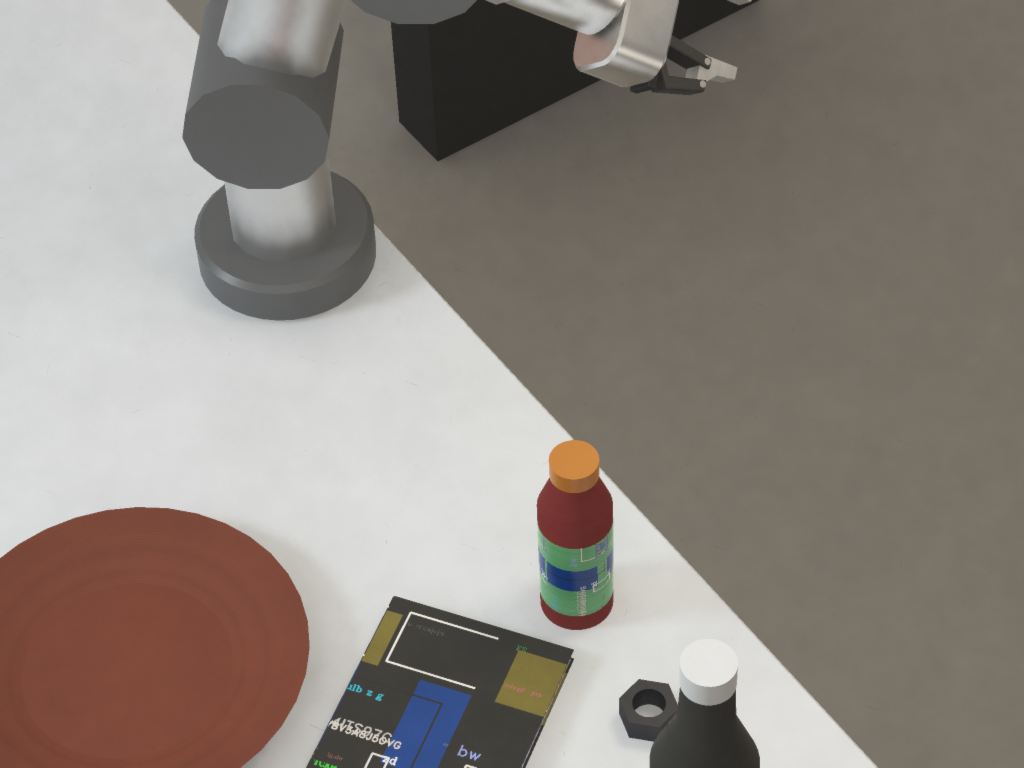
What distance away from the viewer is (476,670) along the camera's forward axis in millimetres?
1666

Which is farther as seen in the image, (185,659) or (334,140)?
(334,140)

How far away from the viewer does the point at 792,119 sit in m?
2.994

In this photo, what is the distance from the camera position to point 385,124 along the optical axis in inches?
118.46

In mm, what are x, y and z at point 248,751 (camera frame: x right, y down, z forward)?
(-158, 220, 1623)

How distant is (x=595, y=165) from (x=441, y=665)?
4.456 ft

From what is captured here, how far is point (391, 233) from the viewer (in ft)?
9.513

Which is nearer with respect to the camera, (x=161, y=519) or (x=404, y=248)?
(x=161, y=519)

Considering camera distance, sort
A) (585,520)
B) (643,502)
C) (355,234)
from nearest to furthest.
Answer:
(585,520)
(355,234)
(643,502)

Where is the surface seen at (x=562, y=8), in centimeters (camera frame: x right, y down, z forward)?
(3.1, -22.9, 165.3)

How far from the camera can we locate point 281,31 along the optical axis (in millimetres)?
1701

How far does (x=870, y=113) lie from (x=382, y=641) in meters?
1.471

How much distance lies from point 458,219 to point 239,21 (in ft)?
3.948

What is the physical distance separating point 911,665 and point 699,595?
855 millimetres

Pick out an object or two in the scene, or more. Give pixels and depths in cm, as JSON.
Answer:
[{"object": "nut", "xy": [646, 697], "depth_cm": 165.3}, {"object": "plate", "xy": [145, 644], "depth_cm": 169.5}]

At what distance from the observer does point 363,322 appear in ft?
6.138

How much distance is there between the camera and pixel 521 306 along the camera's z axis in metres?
2.825

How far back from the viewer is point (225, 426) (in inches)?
71.40
